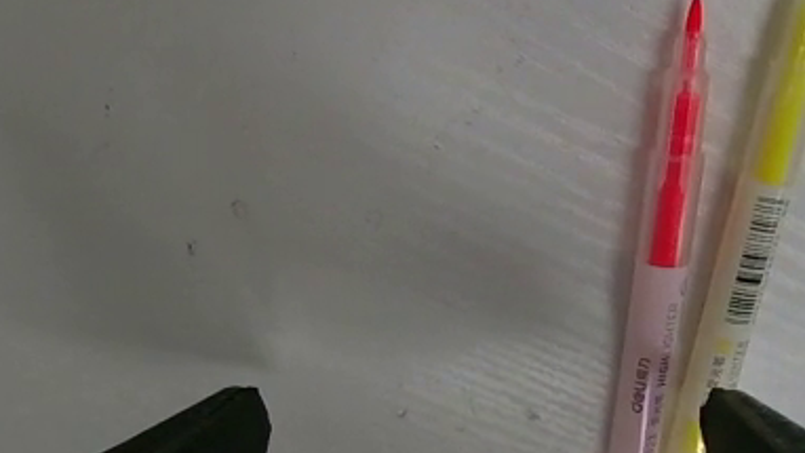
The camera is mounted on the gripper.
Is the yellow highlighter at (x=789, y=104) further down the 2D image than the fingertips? no
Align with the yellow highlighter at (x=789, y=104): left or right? right
